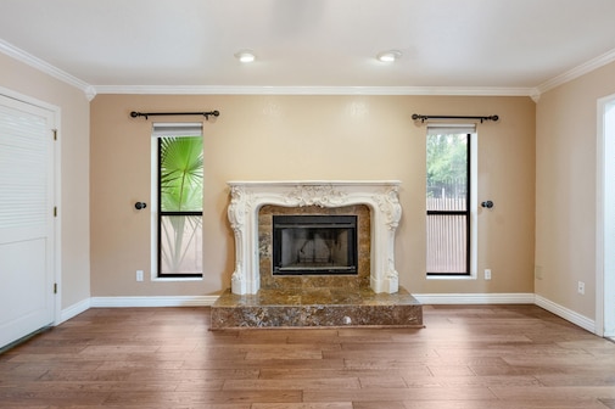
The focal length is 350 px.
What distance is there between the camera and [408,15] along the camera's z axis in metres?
2.34

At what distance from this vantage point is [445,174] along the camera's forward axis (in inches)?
164

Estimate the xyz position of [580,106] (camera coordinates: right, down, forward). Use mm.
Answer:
(2651, -955, 3339)

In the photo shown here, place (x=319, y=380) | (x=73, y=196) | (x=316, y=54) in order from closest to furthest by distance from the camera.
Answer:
(x=319, y=380), (x=316, y=54), (x=73, y=196)

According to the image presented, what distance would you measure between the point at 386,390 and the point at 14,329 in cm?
310

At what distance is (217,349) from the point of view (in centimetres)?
291

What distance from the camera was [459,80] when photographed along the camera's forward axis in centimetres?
371

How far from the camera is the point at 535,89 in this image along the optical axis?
394 cm

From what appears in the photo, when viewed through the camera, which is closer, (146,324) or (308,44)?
(308,44)

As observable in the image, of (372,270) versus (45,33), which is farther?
(372,270)

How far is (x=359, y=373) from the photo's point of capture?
2.51 metres

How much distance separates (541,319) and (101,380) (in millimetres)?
3977

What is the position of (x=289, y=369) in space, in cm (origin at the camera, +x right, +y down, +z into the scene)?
(-13, 121, 258)

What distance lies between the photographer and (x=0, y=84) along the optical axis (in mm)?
2841

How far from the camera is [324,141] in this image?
4005mm

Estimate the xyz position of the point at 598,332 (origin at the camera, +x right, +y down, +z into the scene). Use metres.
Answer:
(2.64, 1.16, 3.16)

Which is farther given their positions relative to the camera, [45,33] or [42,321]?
[42,321]

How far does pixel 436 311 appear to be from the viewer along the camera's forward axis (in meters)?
3.85

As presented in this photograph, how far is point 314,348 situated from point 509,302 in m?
2.58

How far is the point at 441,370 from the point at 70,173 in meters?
3.94

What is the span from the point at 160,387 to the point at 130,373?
356 millimetres

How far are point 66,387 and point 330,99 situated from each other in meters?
3.47

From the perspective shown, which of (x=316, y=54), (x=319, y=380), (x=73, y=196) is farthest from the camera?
(x=73, y=196)
